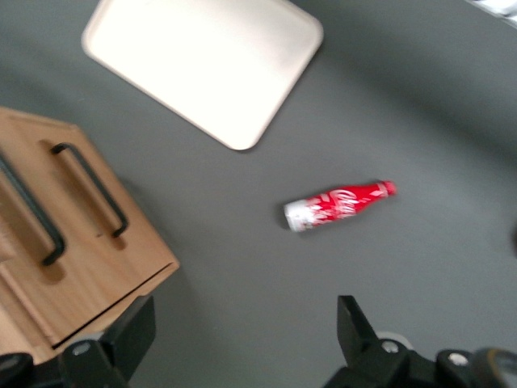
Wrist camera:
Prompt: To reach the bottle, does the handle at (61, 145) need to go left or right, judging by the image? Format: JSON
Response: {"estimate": "right"}

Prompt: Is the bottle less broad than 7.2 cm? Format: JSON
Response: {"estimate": true}

